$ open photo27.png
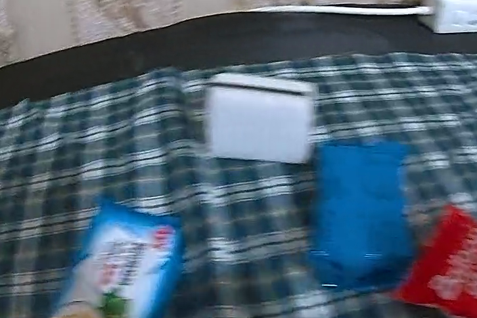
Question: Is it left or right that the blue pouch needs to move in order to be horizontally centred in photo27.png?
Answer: left

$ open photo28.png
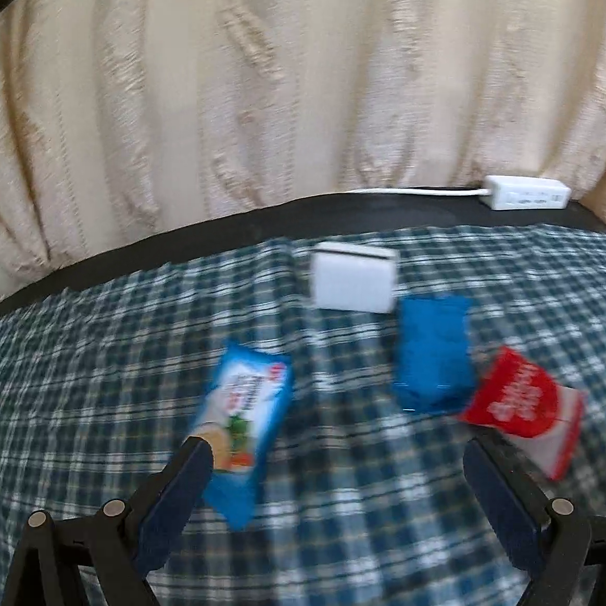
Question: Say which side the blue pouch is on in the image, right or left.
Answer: right

